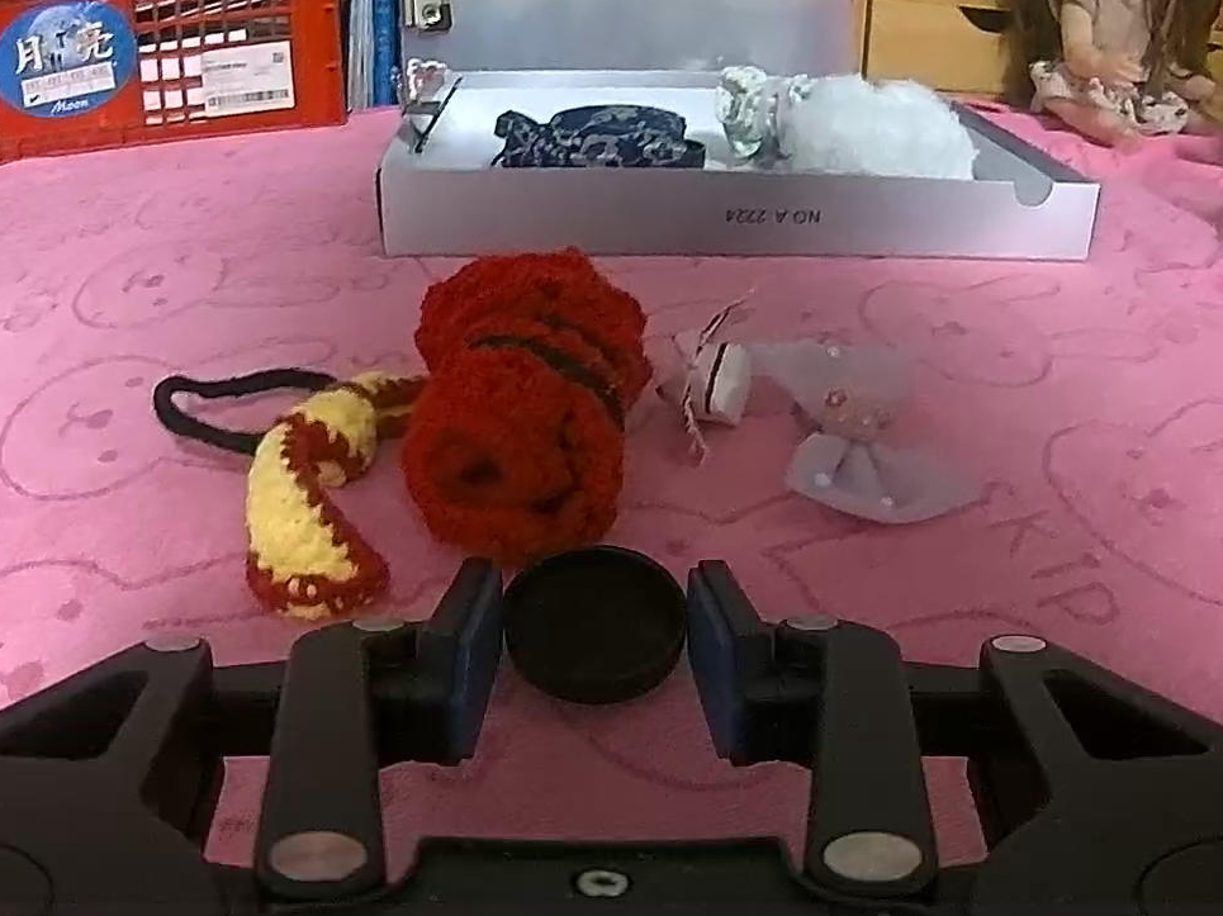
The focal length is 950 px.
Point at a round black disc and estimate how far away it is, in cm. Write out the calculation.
Pixel: (593, 621)
Edge pixels: (594, 546), (594, 703)
Apparent size = 703 − 546 = 157 px
Real size ≈ 2.9 cm
Depth = focal length × real size ÷ apparent size = 950 × 2.9 ÷ 157 = 17.5 cm
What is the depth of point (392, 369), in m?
0.285
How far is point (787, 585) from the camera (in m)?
0.198
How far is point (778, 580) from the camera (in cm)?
19.9
